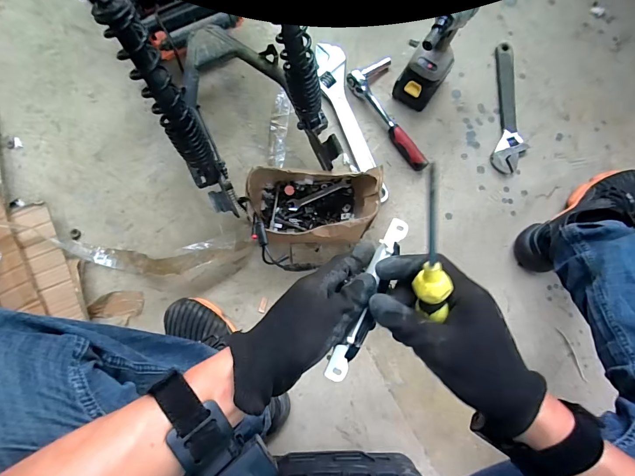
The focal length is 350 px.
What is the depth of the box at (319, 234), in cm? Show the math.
Edges: (246, 194), (381, 194)
True size across the line of sight ≈ 24.6 cm
Size in pixels = 381 − 246 = 135 px
Distance = focal length × true size / size in pixels = 350 × 24.6 / 135 = 63.8 cm
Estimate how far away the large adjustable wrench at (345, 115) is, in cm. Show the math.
Edges: (324, 42), (361, 171)
True size across the line of sight ≈ 27.0 cm
Size in pixels = √((361 − 324)² + (171 − 42)²) = 134 px
Distance = focal length × true size / size in pixels = 350 × 27.0 / 134 = 70.5 cm
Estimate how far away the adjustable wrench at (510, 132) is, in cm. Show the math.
Edges: (511, 46), (505, 175)
True size across the line of sight ≈ 26.7 cm
Size in pixels = √((511 − 505)² + (175 − 46)²) = 129 px
Distance = focal length × true size / size in pixels = 350 × 26.7 / 129 = 72.4 cm
